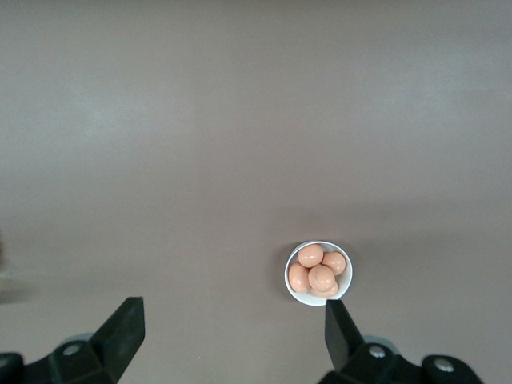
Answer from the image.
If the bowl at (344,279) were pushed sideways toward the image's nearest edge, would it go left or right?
right
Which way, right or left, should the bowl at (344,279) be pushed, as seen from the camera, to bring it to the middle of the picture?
left
